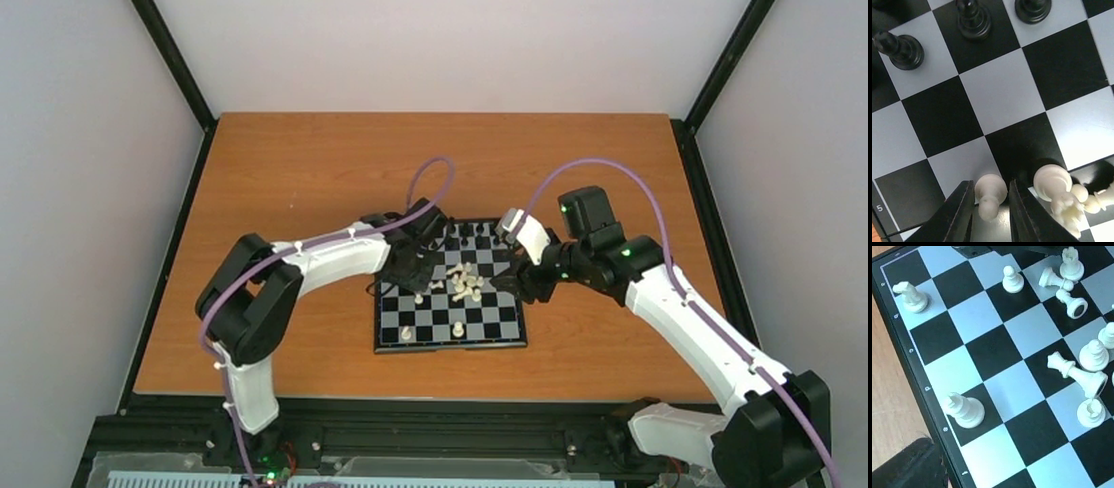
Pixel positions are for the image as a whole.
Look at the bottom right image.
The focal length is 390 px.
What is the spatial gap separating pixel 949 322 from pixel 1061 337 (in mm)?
83

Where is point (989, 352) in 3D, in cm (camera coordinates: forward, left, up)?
(28.0, 0.2, 1.1)

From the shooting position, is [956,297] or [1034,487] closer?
[1034,487]

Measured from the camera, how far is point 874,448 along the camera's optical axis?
0.978 feet

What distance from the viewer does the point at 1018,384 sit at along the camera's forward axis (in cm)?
26.9

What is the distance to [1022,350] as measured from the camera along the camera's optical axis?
27.5 cm

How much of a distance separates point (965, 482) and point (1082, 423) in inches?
3.25

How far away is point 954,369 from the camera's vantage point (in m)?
0.28

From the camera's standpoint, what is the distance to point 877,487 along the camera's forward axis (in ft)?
0.24

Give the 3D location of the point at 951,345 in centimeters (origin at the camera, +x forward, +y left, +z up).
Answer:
(28.8, 2.9, 1.6)

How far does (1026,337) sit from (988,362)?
0.104 ft

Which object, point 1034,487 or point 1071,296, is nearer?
point 1034,487

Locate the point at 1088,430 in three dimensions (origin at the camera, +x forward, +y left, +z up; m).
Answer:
(0.251, -0.061, -0.041)

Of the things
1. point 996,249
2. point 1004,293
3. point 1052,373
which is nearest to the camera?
point 996,249

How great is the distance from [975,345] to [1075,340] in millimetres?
71

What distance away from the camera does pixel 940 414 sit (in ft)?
0.91

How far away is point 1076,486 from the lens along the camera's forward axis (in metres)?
0.24

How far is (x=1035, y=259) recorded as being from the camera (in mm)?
293

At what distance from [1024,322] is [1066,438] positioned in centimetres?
8.6

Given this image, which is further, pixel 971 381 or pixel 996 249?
pixel 971 381

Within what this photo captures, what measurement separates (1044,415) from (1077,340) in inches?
2.21

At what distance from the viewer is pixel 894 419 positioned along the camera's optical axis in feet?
0.99

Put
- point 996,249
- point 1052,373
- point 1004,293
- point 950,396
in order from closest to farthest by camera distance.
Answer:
point 996,249 → point 950,396 → point 1052,373 → point 1004,293
